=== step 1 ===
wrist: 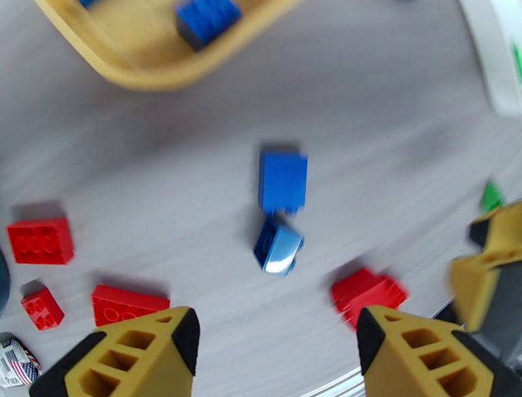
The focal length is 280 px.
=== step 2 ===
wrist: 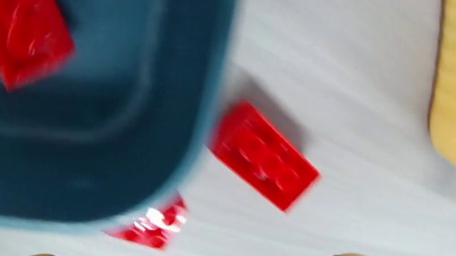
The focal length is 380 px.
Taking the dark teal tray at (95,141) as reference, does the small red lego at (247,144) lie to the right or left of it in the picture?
Right
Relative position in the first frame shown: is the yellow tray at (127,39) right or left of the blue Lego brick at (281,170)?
Left
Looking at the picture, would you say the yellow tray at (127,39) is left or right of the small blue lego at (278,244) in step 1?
Left
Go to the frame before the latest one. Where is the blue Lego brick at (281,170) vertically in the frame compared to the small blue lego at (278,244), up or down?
Up
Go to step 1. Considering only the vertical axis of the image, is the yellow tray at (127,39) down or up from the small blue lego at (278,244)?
Up
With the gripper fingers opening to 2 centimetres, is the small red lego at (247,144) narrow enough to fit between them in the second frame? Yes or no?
No
